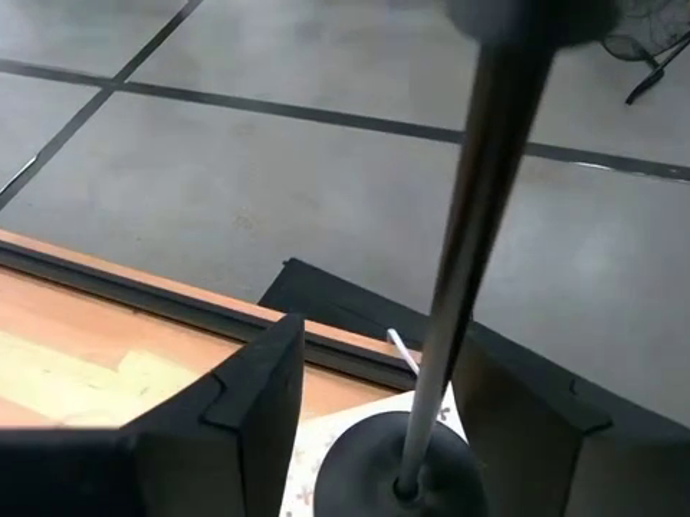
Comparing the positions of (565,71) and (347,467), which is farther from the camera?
(565,71)

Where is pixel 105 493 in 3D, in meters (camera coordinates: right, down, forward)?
(-0.018, 0.018, 0.034)

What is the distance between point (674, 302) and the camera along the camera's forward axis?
1282mm

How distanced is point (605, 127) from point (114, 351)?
5.961 ft

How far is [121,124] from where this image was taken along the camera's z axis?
1.871 m

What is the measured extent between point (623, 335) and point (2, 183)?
213.7 cm

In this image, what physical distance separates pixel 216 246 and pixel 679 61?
196.4cm

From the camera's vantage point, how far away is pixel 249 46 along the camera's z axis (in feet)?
7.001

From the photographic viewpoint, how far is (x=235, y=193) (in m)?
1.618

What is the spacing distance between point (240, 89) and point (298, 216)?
76.2 cm

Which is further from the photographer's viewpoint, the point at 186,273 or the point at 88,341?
the point at 186,273

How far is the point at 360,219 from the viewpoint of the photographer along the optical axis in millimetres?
1520

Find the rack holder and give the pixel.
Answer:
(456, 259)

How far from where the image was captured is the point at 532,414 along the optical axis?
0.070 meters

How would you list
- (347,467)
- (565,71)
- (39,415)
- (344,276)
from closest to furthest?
(347,467) < (39,415) < (344,276) < (565,71)

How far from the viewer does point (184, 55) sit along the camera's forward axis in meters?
2.127

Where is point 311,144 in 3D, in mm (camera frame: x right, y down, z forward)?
(-127, -426, 1735)

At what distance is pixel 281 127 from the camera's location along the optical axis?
5.915 feet
